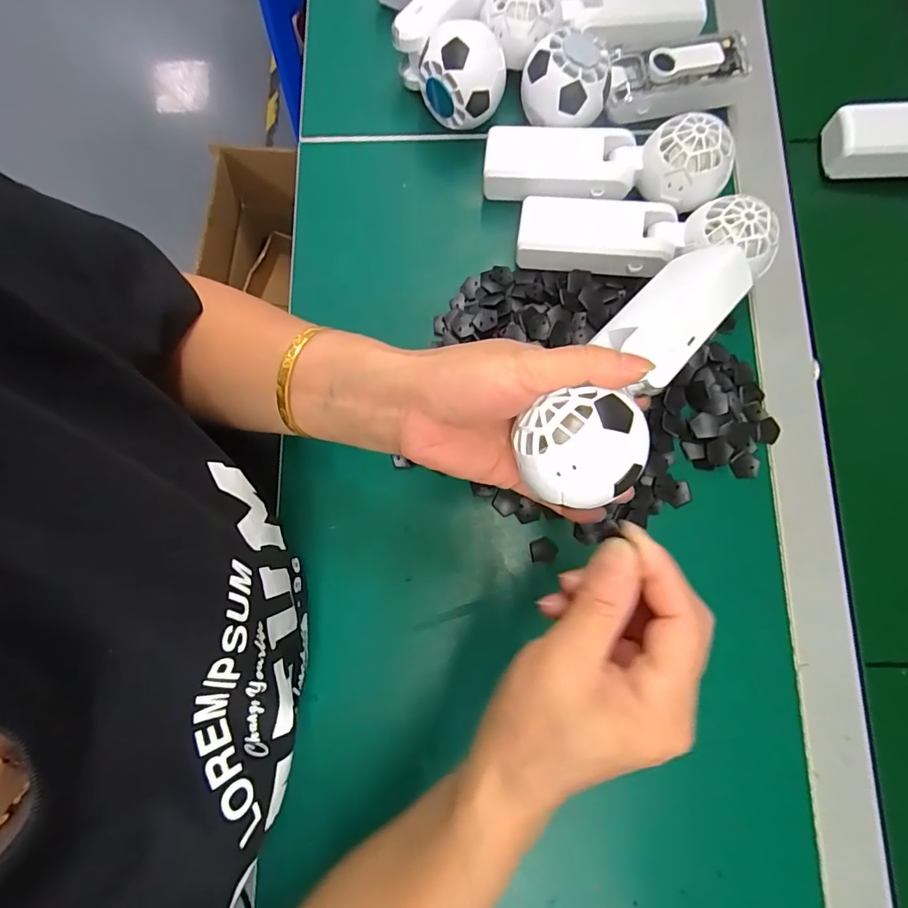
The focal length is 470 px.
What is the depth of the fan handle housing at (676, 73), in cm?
35.9
